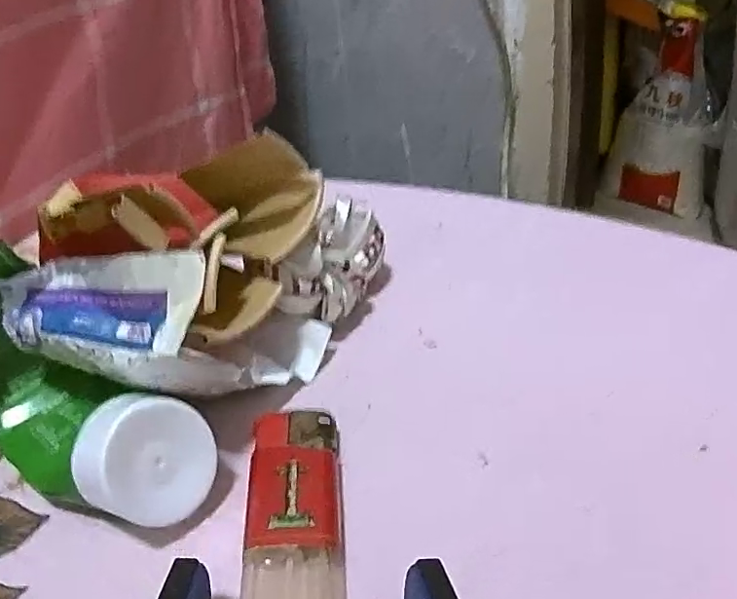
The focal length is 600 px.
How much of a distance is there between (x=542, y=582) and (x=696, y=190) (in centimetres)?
142.1

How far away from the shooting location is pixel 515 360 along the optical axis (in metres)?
0.186

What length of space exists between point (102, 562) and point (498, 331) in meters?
0.142

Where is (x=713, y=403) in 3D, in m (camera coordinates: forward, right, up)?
(0.164, 0.109, -0.027)

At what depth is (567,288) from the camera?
219 millimetres

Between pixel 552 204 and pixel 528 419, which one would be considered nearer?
pixel 528 419

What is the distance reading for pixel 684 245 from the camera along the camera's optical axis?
0.806ft

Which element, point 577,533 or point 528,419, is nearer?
point 577,533

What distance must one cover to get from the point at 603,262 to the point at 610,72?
122.6 centimetres

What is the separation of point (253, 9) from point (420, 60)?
158 millimetres

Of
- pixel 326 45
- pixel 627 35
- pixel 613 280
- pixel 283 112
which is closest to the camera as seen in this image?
pixel 613 280

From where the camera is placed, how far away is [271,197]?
0.179m

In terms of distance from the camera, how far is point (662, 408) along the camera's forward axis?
0.538 feet

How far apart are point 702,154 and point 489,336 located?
1.341 meters

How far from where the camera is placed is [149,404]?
0.431ft

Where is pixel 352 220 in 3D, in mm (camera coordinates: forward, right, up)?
(208, -5, 28)

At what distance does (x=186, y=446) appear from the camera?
0.448ft

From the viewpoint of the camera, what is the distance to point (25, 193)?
31.3 centimetres

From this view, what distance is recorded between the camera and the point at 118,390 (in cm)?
15.7

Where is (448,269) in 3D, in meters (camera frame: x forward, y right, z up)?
(0.234, 0.031, 0.012)

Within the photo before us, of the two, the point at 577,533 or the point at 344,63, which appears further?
the point at 344,63

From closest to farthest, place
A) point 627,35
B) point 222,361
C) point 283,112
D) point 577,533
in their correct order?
point 577,533 → point 222,361 → point 283,112 → point 627,35

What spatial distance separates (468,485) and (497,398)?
0.112 ft
